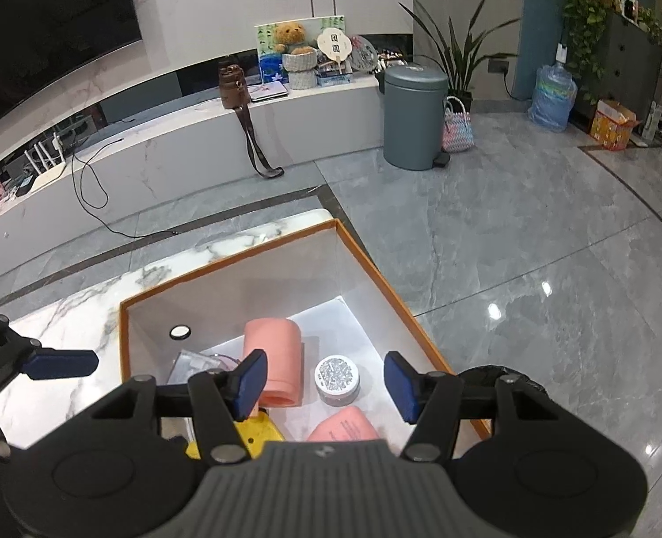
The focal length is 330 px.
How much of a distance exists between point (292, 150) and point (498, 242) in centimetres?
86.4

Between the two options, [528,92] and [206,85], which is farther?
[528,92]

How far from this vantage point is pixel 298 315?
0.364 m

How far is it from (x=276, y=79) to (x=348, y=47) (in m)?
0.340

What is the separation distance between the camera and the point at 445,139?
4.232 ft

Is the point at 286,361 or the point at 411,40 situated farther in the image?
the point at 411,40

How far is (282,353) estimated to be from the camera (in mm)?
276

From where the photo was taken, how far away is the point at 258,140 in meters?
1.217

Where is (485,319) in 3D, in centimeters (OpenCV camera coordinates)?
(40.5, 13.0, 80.1)

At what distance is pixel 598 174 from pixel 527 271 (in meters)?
1.041

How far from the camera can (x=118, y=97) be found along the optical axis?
110.8 cm

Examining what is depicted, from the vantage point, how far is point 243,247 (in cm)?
45.2

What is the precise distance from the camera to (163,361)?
29.2 cm

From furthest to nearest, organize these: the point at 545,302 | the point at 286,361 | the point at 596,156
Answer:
the point at 596,156 → the point at 545,302 → the point at 286,361

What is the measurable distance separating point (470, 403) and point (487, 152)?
5.206ft

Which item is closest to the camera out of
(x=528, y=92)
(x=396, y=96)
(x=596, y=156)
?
(x=396, y=96)

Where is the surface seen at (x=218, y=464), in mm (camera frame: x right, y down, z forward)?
(-21, 37, 52)

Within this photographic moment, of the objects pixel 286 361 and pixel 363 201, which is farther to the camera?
pixel 363 201

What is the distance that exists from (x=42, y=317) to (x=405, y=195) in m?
1.132

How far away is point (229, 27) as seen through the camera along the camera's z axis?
3.426ft

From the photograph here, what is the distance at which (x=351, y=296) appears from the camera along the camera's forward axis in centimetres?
33.9

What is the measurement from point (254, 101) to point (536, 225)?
3.760 feet

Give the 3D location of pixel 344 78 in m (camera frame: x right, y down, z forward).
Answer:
(0.056, -0.793, 1.223)
